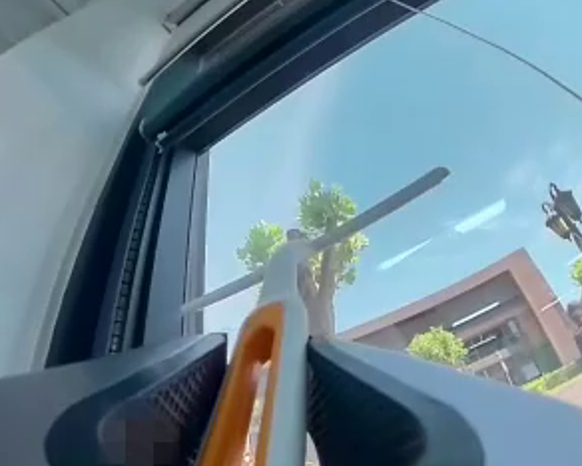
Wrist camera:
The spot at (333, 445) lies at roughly 86 millimeters from the camera.
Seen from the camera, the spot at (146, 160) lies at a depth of 433 millimeters.
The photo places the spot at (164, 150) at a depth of 450 millimeters.
